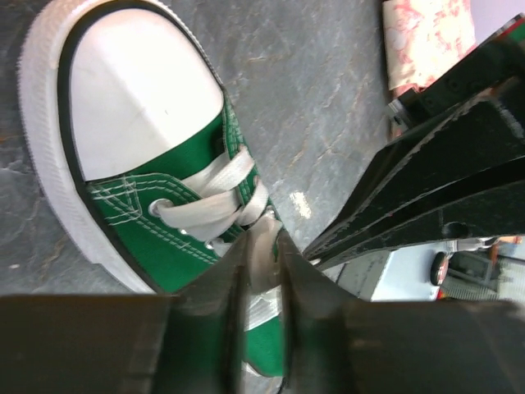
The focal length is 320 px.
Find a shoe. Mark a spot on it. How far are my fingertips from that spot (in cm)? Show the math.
Where the fingertips would meet: at (263, 238), depth ≈ 14.9 cm
Shoe: at (152, 185), depth ≈ 12.3 cm
Forward = object depth − fingertip depth = 12.3 − 14.9 = -2.6 cm
Right of the fingertips ≈ -4.2 cm
Down from the fingertips ≈ -2.4 cm
Distance = √(forward² + right² + down²) = √((-2.6)² + (-4.2)² + (-2.4)²) = 5.5 cm
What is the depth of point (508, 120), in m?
0.090
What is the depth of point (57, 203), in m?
0.114
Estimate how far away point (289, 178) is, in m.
0.265
